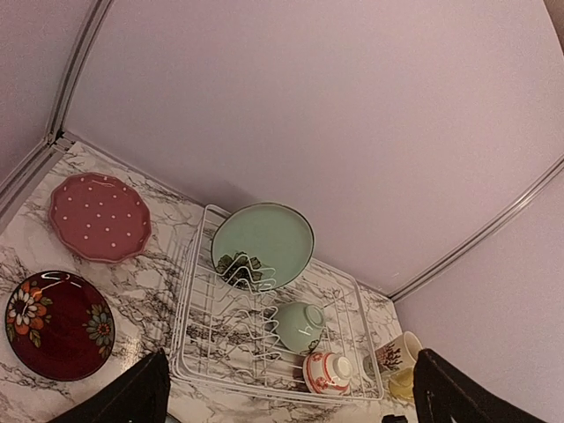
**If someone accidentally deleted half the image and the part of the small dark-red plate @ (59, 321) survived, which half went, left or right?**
right

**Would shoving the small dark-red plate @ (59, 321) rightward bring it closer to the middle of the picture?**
yes

